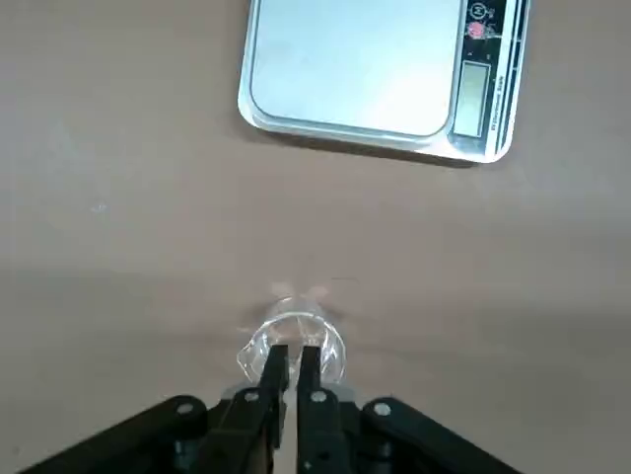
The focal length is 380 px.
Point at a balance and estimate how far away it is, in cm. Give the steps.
Location: (379, 73)
Edges: (243, 49), (520, 84)
Size in the image = √((520 − 243)² + (84 − 49)²) = 279 px
Actual size ≈ 20.2 cm
Distance = focal length × actual size ÷ size in the image = 380 × 20.2 ÷ 279 = 27.5 cm
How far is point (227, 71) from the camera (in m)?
0.29
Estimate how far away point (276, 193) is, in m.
0.29
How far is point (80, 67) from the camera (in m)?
0.28
